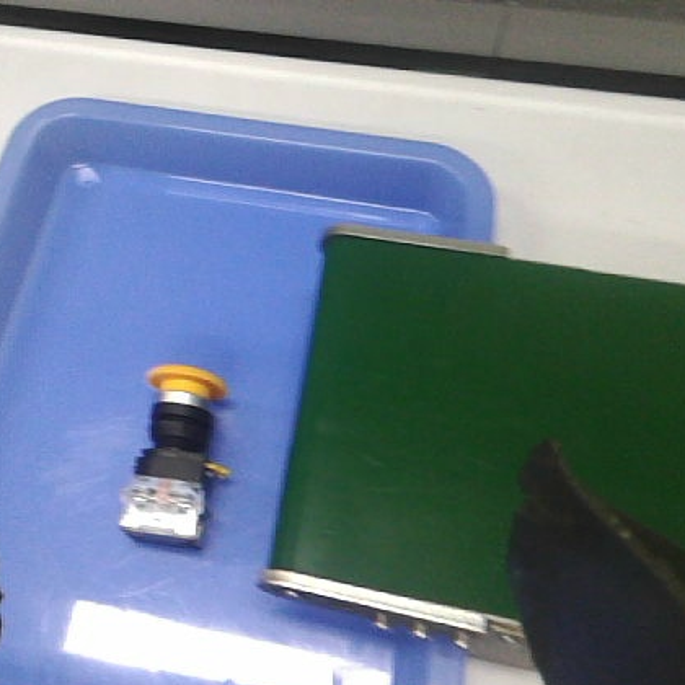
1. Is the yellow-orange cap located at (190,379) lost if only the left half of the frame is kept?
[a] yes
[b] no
b
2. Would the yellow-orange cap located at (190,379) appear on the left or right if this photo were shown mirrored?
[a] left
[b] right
b
